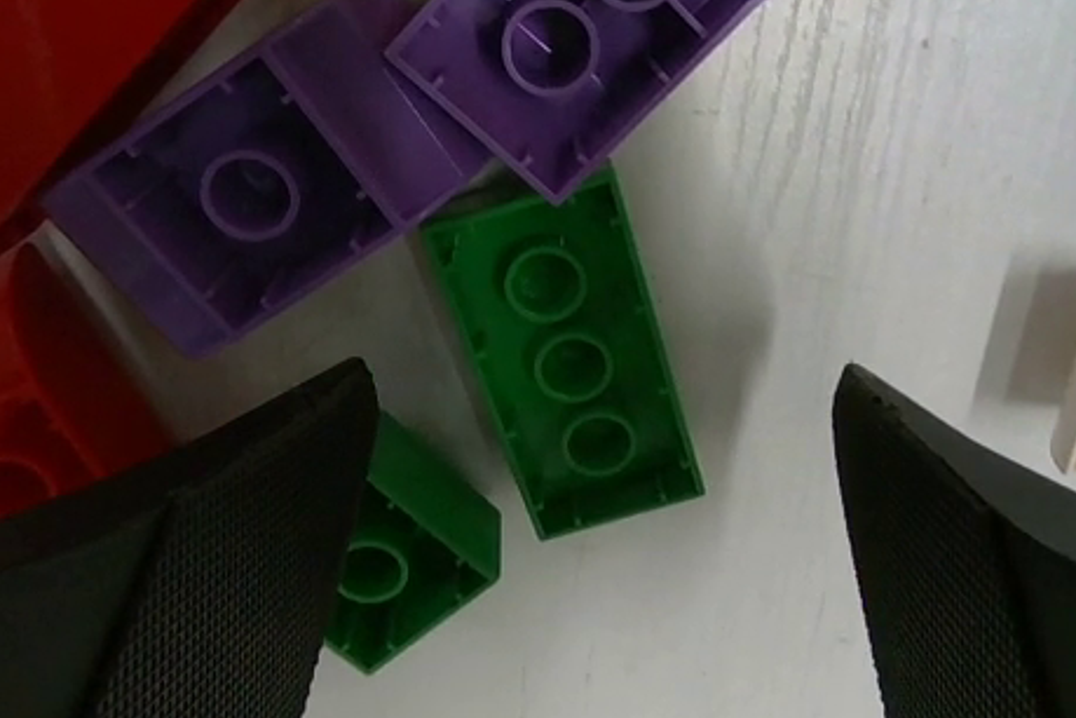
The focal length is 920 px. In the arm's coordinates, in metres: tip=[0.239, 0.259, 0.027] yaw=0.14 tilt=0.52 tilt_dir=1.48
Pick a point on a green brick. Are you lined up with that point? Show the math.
Green brick: pixel (547, 292)
Spot straight below the gripper: (594, 359)
Offset right in the picture: about -0.007 m
Offset up in the picture: about 0.013 m
Picture right, in the arm's axes = (cos(yaw), sin(yaw)) = (cos(0.14), sin(0.14)) = (0.990, 0.140)
Picture up, in the arm's axes = (-sin(yaw), cos(yaw)) = (-0.140, 0.990)
Move = offset right * picture right + offset up * picture up = -0.007 * (0.990, 0.140) + 0.013 * (-0.140, 0.990) = (-0.009, 0.012) m
New position = tip + move = (0.239, 0.259) + (-0.009, 0.012) = (0.230, 0.271) m
Length of the move = sqrt((-0.009)^2 + 0.012^2) = 0.015 m
Lined up (within 0.02 m)? 0.015 < 0.02, so yes
